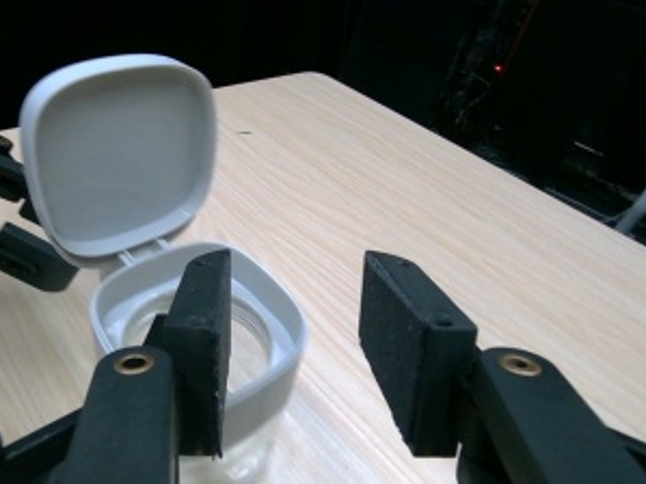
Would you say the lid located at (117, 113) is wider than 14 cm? no
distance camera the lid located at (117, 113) 17 cm
